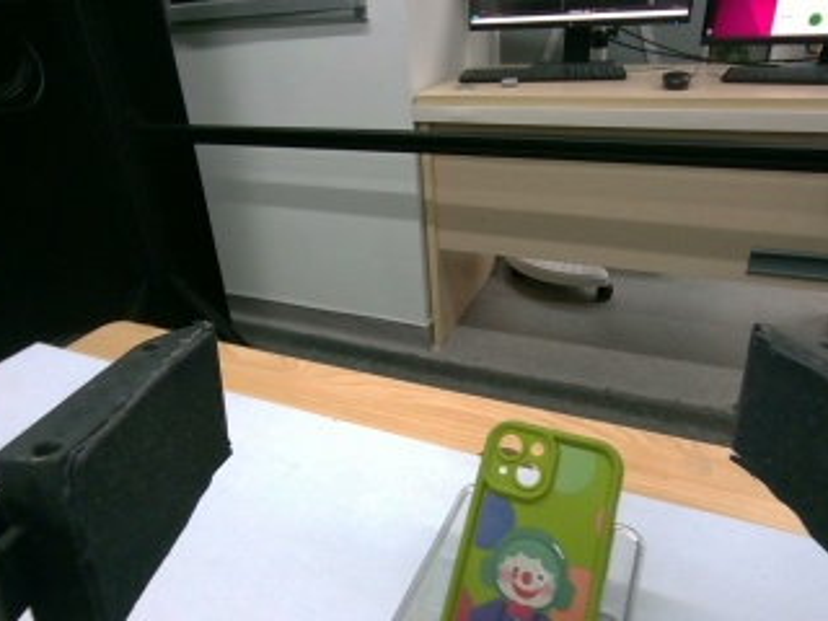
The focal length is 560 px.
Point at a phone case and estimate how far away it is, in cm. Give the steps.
Position in the image: (531, 567)
Opposite edges: (470, 517), (609, 548)
Apparent span = sqrt((609 - 470)**2 + (548 - 517)**2) = 142 px
Real span ~ 7.4 cm
Depth = focal length * real span / apparent span = 560 * 7.4 / 142 = 29.2 cm
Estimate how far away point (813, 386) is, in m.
0.080
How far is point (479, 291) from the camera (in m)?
2.085
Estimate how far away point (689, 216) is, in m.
1.301
